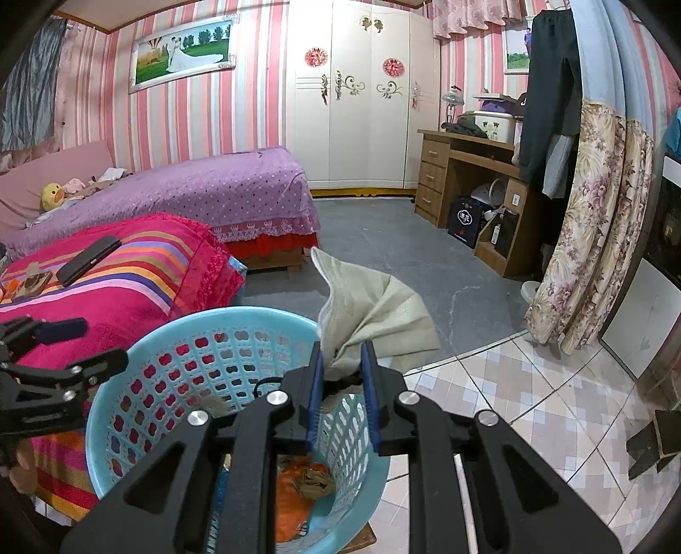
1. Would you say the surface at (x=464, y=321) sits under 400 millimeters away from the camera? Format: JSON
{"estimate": false}
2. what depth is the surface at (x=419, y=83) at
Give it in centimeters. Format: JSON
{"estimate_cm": 203.9}
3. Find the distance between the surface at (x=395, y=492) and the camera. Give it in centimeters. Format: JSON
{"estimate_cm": 44.9}
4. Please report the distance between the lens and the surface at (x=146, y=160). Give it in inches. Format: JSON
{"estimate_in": 87.3}
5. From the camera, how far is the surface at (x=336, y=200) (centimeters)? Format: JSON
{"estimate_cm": 243.9}
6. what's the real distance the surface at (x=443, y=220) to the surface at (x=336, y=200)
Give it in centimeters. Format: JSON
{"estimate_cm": 104.9}
